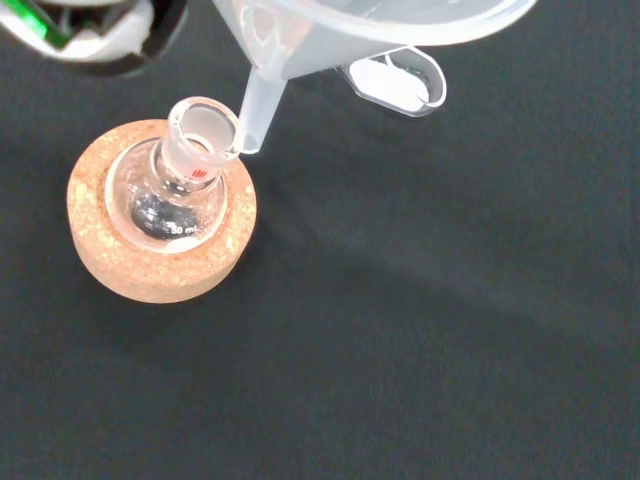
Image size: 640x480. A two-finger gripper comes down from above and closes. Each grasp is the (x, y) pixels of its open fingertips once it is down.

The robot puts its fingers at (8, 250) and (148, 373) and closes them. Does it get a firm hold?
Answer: No

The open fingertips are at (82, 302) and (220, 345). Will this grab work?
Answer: No

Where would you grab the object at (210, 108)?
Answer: [[130, 90], [278, 232]]

